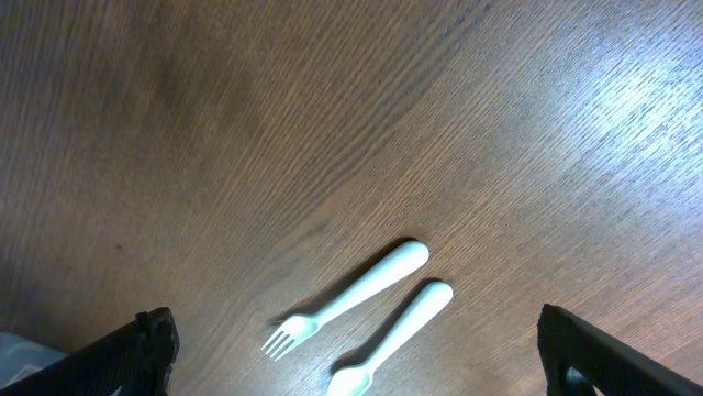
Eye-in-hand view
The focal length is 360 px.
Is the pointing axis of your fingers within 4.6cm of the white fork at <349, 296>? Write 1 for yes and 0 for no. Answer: 0
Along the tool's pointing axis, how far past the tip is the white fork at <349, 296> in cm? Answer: Counting only the direction the gripper points, the white fork at <349, 296> is ahead of the jaw tips by 13.7cm.
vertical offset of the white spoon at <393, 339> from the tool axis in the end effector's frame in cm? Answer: The up/down offset of the white spoon at <393, 339> from the tool axis, in the end effector's frame, is 14.9cm down.
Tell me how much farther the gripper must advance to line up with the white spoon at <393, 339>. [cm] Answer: Ignoring sideways offset, the white spoon at <393, 339> is ahead of the fingertips along the gripper's axis by 13.8cm.
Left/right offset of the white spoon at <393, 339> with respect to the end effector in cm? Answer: Relative to the jaws, the side-to-side position of the white spoon at <393, 339> is 3.5cm to the right.
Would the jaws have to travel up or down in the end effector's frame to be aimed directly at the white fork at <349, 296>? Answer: For pointing at the white fork at <349, 296>, the required vertical shift in the gripper's frame is down.
